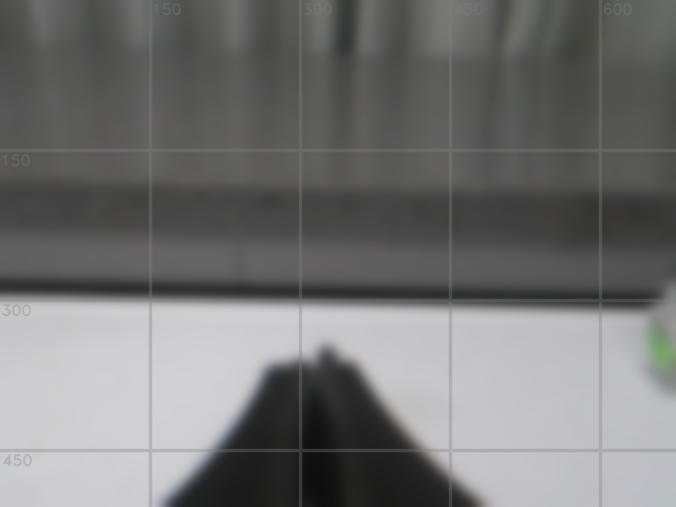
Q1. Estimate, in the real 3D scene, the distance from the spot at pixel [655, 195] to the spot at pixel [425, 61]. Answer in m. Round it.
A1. 0.57 m

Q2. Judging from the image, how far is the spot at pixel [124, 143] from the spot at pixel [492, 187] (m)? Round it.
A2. 0.30 m

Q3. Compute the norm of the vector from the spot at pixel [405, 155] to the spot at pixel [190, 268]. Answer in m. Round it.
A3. 0.19 m

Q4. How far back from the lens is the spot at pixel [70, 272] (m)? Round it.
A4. 0.52 m

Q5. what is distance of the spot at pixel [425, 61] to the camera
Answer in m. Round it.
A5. 1.02 m

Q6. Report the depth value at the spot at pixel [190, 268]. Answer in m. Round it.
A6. 0.52 m

